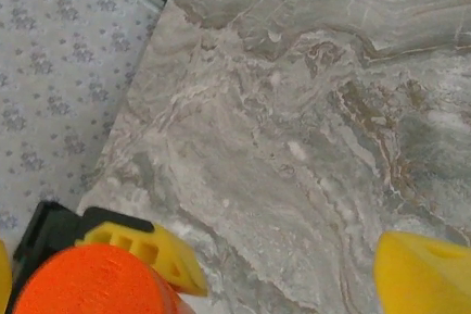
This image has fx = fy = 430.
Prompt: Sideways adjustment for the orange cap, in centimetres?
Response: Left 2.9 cm.

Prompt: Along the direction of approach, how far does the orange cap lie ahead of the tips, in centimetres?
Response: Roughly 2.0 cm.

